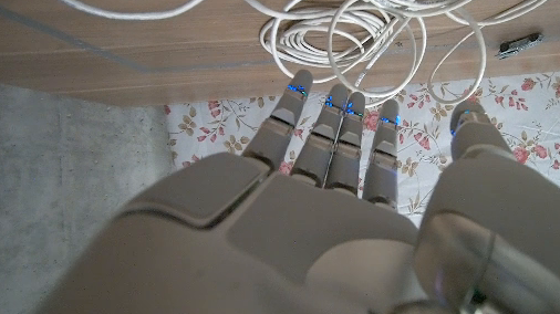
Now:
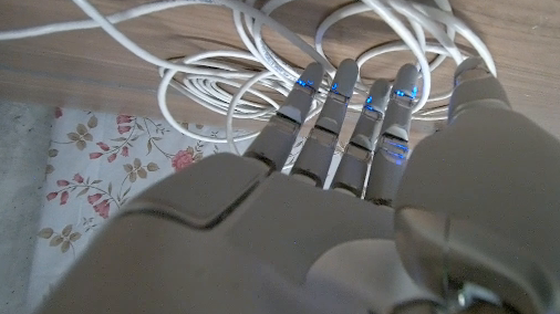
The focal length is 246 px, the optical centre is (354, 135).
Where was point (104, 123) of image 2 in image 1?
[200, 111]
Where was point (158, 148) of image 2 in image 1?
[245, 124]
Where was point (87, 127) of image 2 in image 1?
[190, 117]
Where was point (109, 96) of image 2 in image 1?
[209, 81]
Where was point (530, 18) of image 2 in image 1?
out of view
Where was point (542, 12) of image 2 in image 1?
out of view
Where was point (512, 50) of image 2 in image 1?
out of view
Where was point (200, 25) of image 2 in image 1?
out of view
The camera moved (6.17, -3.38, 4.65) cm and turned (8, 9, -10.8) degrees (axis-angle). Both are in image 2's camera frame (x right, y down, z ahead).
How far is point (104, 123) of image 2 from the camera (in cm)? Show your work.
Match in image 1: (200, 111)
Lens distortion: small
Without the rotation = (200, 111) rotated by (-8, -9, 10.8) degrees = (148, 109)
Disparity in x = 148 - 104 = 44 px
Pixels from centre = 148 - 354 = -206 px
Depth = (focal length * move right - pixels from centre * move ahead) / disparity = (246 * 6.17 - (-206) * 4.65) / 44 = (1517.82 - (-957.9)) / 44 = 2475.72 / 44 = 56.3 cm
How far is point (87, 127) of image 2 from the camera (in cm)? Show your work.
Match in image 1: (190, 117)
Lens distortion: small
Without the rotation = (190, 117) rotated by (-8, -9, 10.8) degrees = (133, 113)
Disparity in x = 133 - 87 = 46 px
Pixels from centre = 133 - 354 = -221 px
Depth = (focal length * move right - pixels from centre * move ahead) / disparity = (246 * 6.17 - (-221) * 4.65) / 46 = (1517.82 - (-1027.65)) / 46 = 2545.47 / 46 = 55.3 cm
